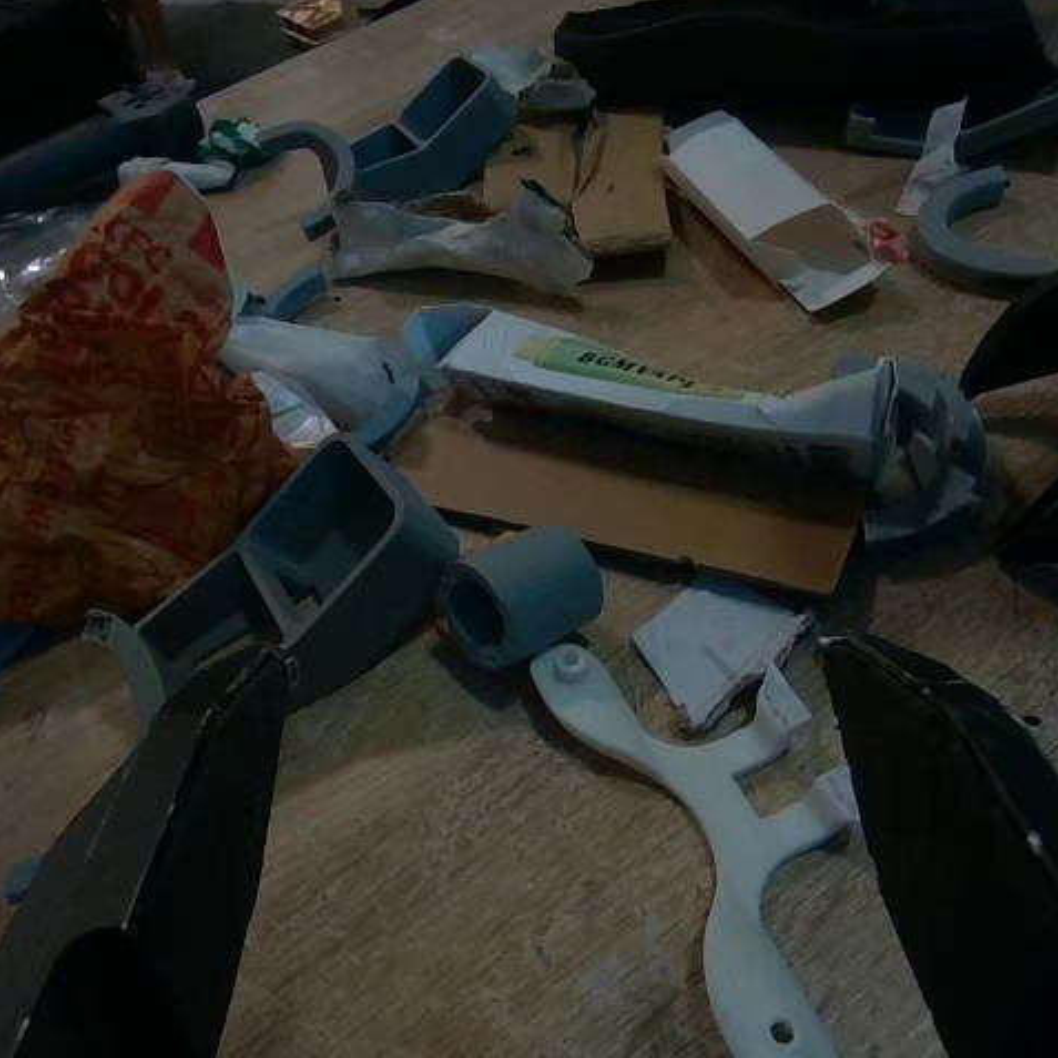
(1) Tell me how wide the grey cylinder is.
A) 6 cm
B) 3 cm
C) 1 cm
D) 13 cm
Solution: B)
(2) I'd like the real length of the grey cylinder, please.
A) 6 cm
B) 9 cm
C) 4 cm
D) 13 cm
Solution: C)
(3) Please report the distance between the lens and the grey cylinder.
A) 5 cm
B) 13 cm
C) 8 cm
D) 21 cm
Solution: D)
